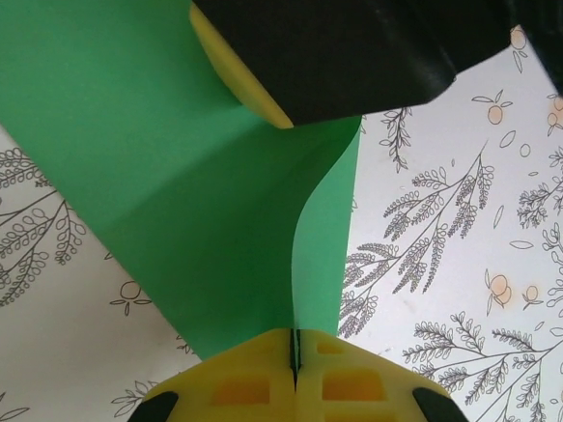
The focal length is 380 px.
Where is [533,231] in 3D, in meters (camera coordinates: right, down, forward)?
(0.114, 0.009, 0.166)

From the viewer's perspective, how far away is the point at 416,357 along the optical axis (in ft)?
0.481

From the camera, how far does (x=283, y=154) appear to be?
0.128 m

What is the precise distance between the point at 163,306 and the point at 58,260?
3.3cm

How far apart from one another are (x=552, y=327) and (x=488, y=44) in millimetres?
162

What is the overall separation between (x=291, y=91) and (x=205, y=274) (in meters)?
0.065

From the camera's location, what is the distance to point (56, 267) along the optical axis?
108 millimetres

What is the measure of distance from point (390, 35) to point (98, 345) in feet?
0.367

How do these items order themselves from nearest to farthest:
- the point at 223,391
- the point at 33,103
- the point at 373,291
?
the point at 223,391, the point at 33,103, the point at 373,291

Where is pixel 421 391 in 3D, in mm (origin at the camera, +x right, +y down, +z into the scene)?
(23, 30, 62)

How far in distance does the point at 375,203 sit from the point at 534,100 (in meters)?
0.096

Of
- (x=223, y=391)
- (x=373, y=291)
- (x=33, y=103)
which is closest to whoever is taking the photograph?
(x=223, y=391)

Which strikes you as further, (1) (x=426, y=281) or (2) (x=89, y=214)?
(1) (x=426, y=281)

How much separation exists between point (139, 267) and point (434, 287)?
11.1 cm

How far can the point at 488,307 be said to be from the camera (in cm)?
15.8

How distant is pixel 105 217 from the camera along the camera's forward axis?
4.38 inches

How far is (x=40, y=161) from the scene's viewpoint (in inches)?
4.18

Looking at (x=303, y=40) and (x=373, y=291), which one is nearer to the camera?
(x=303, y=40)

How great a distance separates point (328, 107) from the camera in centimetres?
8.2

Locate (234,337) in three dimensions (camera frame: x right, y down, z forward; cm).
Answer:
(-1.5, 4.2, 12.4)

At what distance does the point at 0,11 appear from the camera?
10.2cm

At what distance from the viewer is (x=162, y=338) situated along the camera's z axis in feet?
0.384
